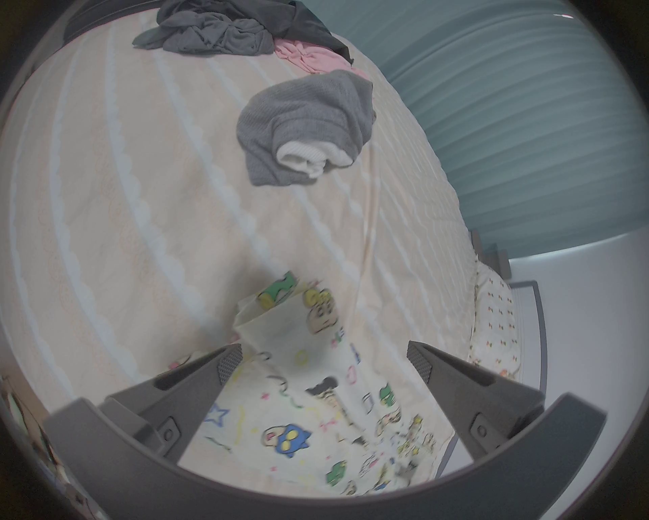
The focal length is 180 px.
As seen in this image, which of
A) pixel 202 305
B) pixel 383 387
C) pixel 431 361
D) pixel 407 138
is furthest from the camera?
pixel 407 138

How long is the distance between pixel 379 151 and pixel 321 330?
37.5 centimetres

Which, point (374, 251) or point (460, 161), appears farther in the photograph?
point (460, 161)

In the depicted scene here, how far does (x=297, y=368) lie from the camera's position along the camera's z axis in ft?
0.41

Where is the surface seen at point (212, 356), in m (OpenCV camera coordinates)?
(-0.049, 0.043, 0.064)

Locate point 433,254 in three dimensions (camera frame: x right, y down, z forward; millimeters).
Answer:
(291, -16, 419)

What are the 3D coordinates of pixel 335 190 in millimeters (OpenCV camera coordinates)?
(16, -97, 233)

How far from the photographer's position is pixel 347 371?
0.16 m

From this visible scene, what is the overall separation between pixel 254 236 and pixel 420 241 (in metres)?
0.36

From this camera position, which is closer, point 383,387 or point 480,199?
point 383,387

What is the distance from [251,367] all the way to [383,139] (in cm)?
51.9

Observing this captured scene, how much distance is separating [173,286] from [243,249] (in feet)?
0.22

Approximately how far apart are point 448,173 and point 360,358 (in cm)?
145.1

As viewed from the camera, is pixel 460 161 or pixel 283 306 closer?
pixel 283 306

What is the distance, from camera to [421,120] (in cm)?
90.8

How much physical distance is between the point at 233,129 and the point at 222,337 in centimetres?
21.7

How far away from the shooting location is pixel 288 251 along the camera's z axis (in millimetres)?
179

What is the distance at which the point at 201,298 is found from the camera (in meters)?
0.12

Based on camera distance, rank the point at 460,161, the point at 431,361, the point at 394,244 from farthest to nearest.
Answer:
1. the point at 460,161
2. the point at 394,244
3. the point at 431,361

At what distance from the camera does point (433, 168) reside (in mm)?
670

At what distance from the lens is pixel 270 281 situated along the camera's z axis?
0.16 meters

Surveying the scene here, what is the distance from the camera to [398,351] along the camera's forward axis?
0.26 meters

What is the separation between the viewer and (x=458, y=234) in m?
0.70
